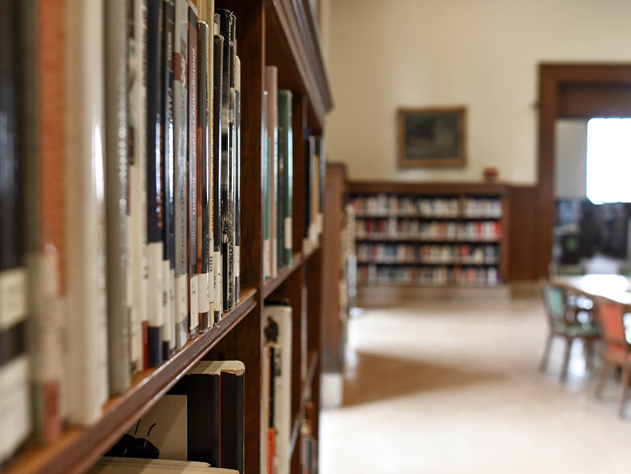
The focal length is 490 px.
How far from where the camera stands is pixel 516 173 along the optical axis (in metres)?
9.28

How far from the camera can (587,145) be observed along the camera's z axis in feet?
44.2

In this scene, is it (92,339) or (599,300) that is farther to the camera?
(599,300)

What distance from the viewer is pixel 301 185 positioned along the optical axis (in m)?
1.41

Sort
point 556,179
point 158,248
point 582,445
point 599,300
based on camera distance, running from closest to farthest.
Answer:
1. point 158,248
2. point 582,445
3. point 599,300
4. point 556,179

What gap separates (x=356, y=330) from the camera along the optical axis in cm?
634

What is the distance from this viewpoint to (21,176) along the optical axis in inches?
10.8

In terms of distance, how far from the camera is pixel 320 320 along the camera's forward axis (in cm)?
203

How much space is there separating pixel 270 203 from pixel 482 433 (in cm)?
299

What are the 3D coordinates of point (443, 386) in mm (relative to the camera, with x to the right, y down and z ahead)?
(1107, 1297, 4233)

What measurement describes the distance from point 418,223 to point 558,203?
658 cm

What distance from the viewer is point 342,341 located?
419 centimetres

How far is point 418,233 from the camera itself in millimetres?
8877

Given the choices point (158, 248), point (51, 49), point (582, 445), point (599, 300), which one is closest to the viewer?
point (51, 49)

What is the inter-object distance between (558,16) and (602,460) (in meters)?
8.78

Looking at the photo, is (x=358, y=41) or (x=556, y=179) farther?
(x=556, y=179)

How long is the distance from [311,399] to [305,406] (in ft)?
0.87

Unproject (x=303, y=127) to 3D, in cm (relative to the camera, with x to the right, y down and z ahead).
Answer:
(-3, -31, 138)

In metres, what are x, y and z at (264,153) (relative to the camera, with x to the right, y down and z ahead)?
(-0.09, -0.15, 0.87)

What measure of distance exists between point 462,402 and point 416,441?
82 centimetres

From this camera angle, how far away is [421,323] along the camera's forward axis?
6.73m

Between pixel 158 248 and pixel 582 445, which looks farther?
pixel 582 445

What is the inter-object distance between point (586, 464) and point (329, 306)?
199 cm
